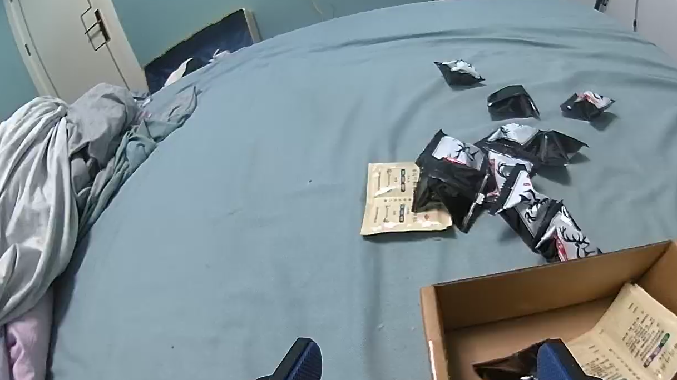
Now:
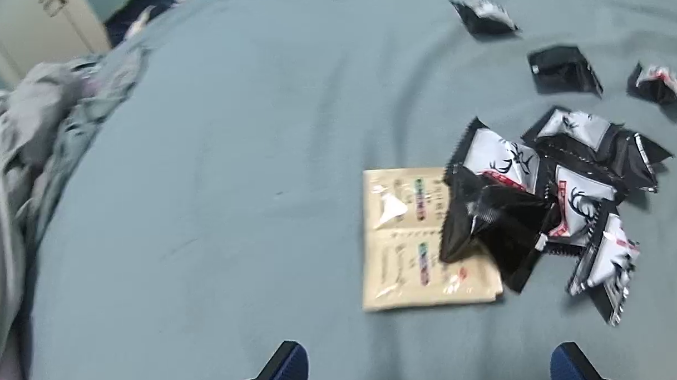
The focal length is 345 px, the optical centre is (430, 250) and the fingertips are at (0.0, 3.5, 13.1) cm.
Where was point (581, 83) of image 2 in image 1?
[523, 110]
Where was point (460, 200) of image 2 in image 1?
[425, 172]
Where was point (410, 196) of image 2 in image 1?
[396, 178]
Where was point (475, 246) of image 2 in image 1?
[436, 204]
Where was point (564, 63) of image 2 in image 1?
[510, 97]
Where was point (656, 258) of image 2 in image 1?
[577, 213]
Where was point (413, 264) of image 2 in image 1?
[394, 213]
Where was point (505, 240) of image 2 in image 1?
[454, 192]
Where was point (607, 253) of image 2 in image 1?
[516, 190]
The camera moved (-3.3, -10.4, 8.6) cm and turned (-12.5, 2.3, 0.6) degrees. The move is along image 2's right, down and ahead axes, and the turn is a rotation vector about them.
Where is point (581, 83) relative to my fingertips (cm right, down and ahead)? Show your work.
Same point in image 1: (523, 110)
Lens distortion: too large to triangulate
Depth by eye ≈ 24.8 cm
Right of the camera ≈ 12.8 cm
Down from the camera ≈ -14.2 cm
From the fingertips = (right, down, depth) - fingertips = (12.8, -14.2, 24.8) - (0.0, 3.5, 13.1) = (12.8, -17.7, 11.7) cm
Is that point where the fingertips would close? no
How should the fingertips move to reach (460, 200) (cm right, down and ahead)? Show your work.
Same point in image 1: (425, 172)
Lens distortion: small
Corrected for the turn = (425, 172) rotated by (12.5, -2.3, -0.6) degrees = (409, 87)
Shift in y = 87 - 200 = -113 px
Pixels from centre = 87 - 250 = -163 px
Depth = (focal length × move down - pixels from centre × move ahead) / shift = (345 × (-10.4) - (-163) × 8.6) / (-113) = (-3588 - (-1401.8)) / (-113) = -2186.2 / (-113) = 19.3 cm
Right of the camera = (x - centre x) × depth / focal length = (460 - 430) × 19.3 / 345 = 1.7 cm
Down from the camera = (y - centre y) × depth / focal length = (200 - 250) × 19.3 / 345 = -2.8 cm
From the fingertips = (right, down, depth) - fingertips = (1.7, -2.8, 19.3) - (0.0, 3.5, 13.1) = (1.7, -6.3, 6.2) cm
Is that point where the fingertips would close? no
